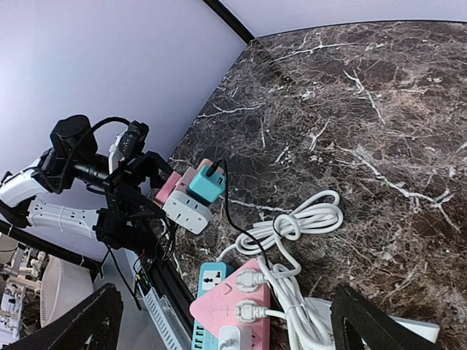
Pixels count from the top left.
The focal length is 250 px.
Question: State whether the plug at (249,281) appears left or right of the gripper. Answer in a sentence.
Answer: The lateral correction needed for the plug at (249,281) is to the right.

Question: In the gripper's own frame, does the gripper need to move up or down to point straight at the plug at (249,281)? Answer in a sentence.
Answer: For pointing at the plug at (249,281), the required vertical shift in the gripper frame is down.

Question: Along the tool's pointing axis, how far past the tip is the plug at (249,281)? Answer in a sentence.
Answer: To be level with the plug at (249,281), the gripper must still advance 0.145m.

